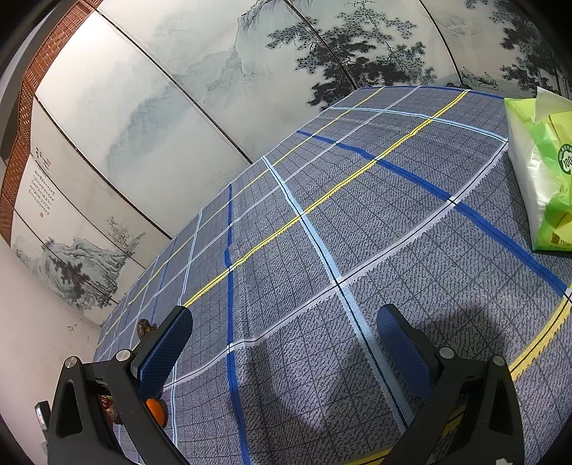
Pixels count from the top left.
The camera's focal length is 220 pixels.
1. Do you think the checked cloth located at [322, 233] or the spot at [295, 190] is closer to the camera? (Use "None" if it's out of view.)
The checked cloth located at [322, 233].
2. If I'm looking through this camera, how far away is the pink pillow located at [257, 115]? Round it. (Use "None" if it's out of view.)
None
